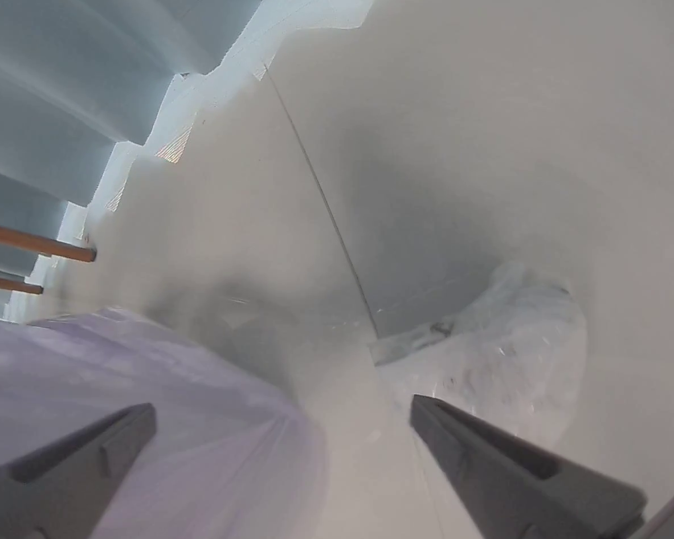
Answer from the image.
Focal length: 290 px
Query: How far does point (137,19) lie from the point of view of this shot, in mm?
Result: 246
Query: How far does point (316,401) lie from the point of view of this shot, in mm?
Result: 236
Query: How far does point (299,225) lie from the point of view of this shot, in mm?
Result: 275
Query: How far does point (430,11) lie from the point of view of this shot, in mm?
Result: 261
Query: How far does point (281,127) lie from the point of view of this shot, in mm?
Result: 308
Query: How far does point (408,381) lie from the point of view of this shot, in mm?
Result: 172
